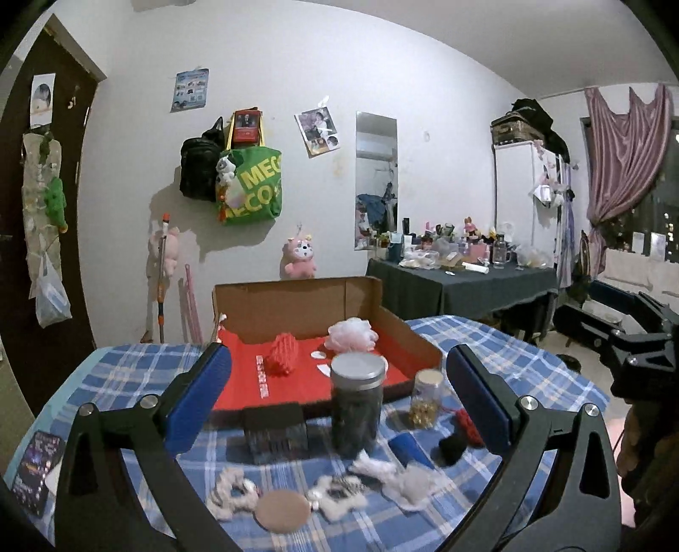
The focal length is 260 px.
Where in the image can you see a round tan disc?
(281, 510)

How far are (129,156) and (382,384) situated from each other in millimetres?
1594

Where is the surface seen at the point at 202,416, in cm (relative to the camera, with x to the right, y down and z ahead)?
(-4.8, 5.2, 7.4)

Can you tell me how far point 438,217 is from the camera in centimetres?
171.7

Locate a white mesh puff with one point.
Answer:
(352,335)

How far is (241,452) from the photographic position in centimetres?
24.5

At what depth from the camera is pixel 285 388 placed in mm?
383

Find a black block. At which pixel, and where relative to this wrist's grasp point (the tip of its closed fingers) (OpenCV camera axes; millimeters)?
(276, 430), offset (-62, 129, 98)

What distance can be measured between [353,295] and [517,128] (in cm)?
203.8

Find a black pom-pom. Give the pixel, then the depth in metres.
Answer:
(452,445), 0.229 metres

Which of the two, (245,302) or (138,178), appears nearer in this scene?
(245,302)

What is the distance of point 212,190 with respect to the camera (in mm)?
1099

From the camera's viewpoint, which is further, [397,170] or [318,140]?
[397,170]

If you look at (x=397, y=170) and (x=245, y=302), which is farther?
(x=397, y=170)

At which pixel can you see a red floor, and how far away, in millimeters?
(397, 355), 479 millimeters

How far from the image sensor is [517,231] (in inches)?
66.36

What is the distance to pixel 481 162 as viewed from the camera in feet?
5.852

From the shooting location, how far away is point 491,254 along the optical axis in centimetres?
149.2

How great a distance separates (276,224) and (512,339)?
3.969 ft

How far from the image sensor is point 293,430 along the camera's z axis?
235mm

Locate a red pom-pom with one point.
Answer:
(467, 422)

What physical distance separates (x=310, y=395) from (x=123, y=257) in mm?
1380

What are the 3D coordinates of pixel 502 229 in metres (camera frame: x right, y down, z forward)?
(1.348, -0.338, 1.821)
